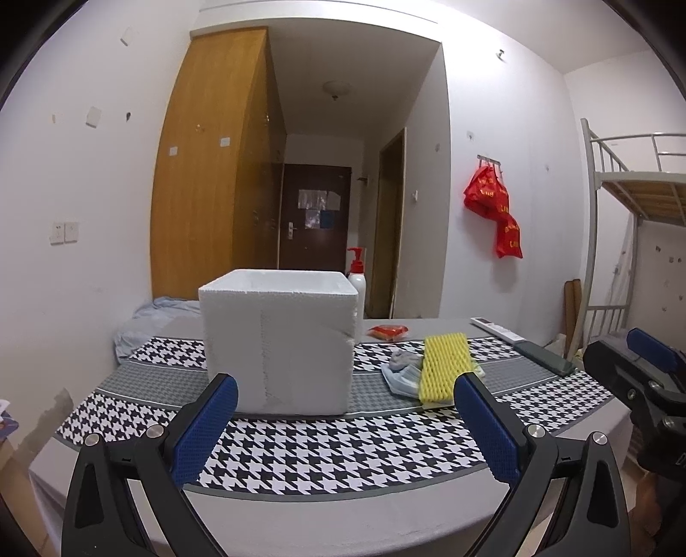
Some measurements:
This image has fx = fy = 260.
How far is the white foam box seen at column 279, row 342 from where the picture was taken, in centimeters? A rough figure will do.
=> 28
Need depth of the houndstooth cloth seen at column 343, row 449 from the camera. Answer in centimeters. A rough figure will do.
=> 26
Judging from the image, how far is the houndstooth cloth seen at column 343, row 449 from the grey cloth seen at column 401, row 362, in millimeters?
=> 184
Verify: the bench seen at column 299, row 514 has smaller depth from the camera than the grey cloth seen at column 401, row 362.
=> yes
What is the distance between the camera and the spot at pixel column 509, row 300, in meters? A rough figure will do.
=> 1.64
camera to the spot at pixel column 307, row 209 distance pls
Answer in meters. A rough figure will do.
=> 3.82
